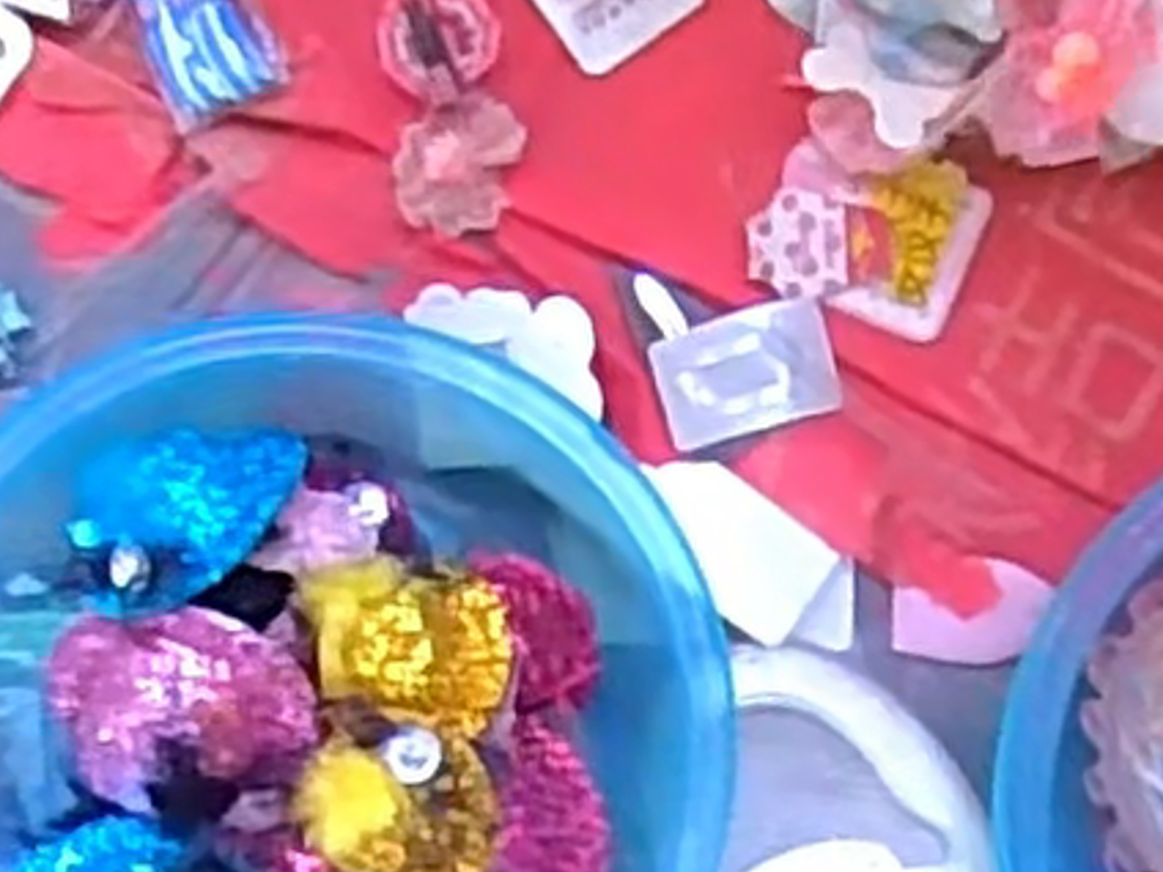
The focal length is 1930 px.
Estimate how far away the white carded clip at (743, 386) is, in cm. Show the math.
Opposite edges: (658, 400), (833, 348)
Real size ≈ 5.5 cm
Apparent size = √((833 − 658)² + (400 − 348)²) = 183 px
Depth = focal length × real size ÷ apparent size = 1930 × 5.5 ÷ 183 = 58.0 cm
